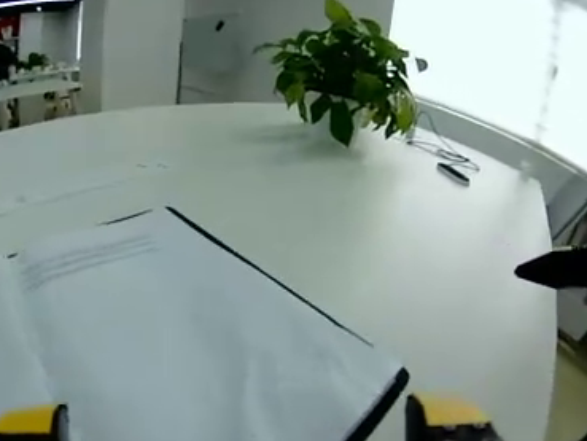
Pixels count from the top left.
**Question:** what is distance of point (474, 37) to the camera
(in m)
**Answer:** 1.79m

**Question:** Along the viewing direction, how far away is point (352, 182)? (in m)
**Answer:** 0.59m

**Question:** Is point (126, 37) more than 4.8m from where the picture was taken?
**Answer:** no

